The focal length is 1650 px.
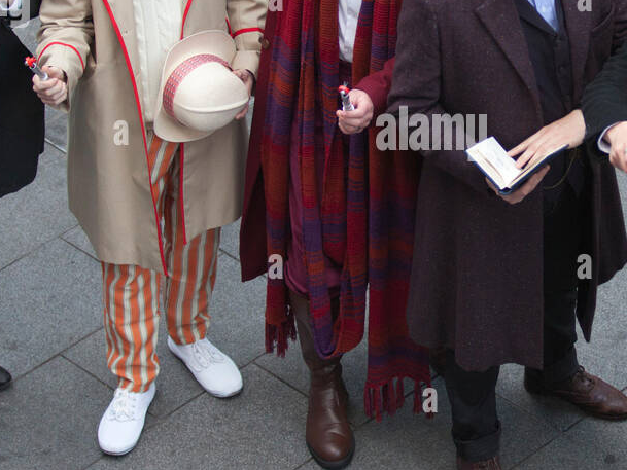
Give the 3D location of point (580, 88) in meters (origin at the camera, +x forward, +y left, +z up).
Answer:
(4.42, -0.72, 0.39)

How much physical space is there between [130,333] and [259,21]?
111cm

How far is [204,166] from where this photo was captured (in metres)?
5.11

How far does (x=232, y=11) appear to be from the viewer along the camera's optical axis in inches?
199

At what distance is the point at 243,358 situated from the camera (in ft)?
18.9

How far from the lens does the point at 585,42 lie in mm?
4390

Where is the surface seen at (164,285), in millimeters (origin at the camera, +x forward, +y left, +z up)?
(5566, 496, -167)

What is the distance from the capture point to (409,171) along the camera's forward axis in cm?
479

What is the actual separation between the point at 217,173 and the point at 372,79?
2.53 feet

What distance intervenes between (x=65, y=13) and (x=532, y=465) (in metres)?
2.02

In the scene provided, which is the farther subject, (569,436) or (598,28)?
(569,436)

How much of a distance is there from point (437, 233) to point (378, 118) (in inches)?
14.6

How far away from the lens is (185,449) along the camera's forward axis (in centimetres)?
542

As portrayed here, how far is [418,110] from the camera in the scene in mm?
4401

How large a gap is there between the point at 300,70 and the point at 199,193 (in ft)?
1.91

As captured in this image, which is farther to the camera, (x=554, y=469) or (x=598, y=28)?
(x=554, y=469)

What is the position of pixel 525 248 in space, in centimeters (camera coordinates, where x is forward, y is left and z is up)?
(460, -59, -4)

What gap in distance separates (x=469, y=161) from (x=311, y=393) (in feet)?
4.35

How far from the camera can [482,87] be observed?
438 centimetres

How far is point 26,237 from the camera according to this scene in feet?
20.6
